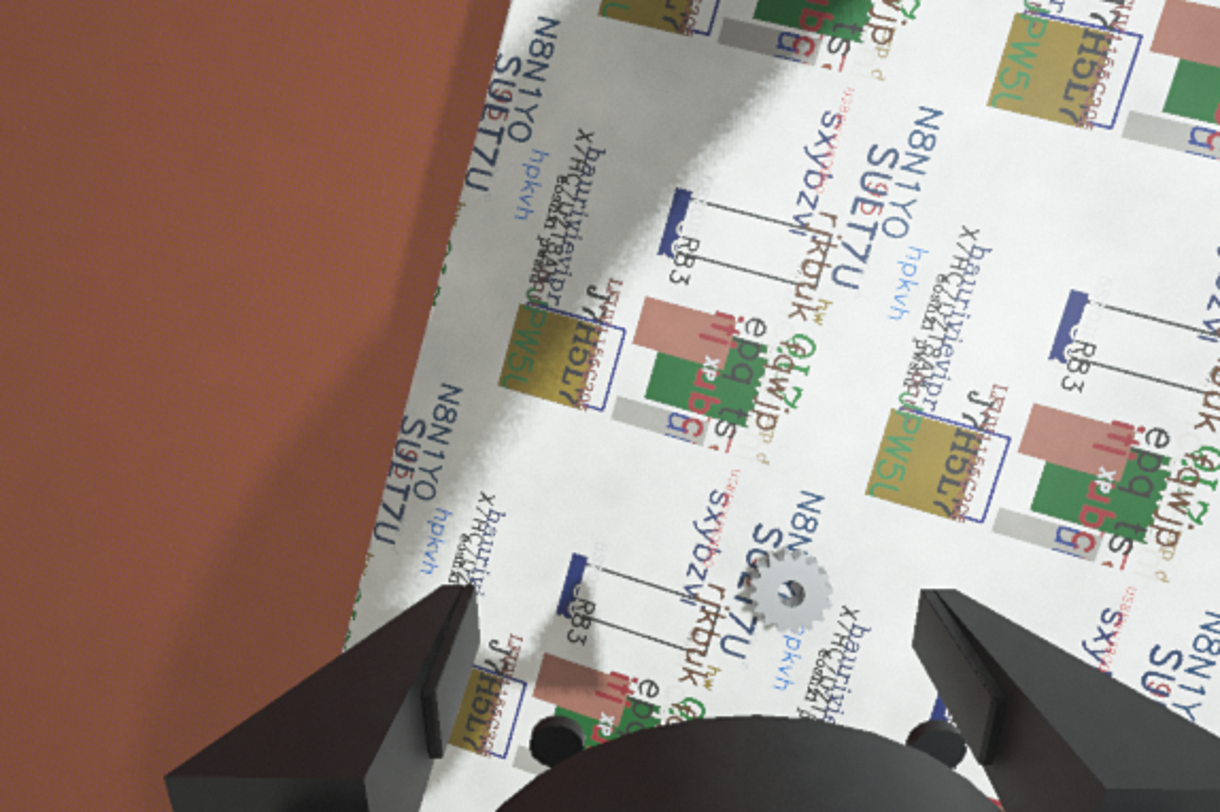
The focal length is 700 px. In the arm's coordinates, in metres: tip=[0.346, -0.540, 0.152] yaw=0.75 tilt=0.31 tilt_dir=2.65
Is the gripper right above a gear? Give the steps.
Gear: at (798, 604)
Going straight down, the gripper lands at: (704, 465)
Gap right in the picture ≈ 0.039 m
Gap up in the picture ≈ -0.055 m
Picture right, in the arm's axes = (cos(yaw), sin(yaw)) = (cos(0.75), sin(0.75)) = (0.732, 0.682)
Picture up, in the arm's axes = (-sin(yaw), cos(yaw)) = (-0.682, 0.732)
Move = gap right × picture right + gap up × picture up = 0.039 × (0.732, 0.682) + (-0.055) × (-0.682, 0.732) = (0.066, -0.014) m
Goal = tip + move = (0.346, -0.540) + (0.066, -0.014) = (0.412, -0.554) m
Length of the move = √(0.066² + (-0.014)²) = 0.067 m
Lined up (within 0.02 m)? 0.067 ≥ 0.02, so no
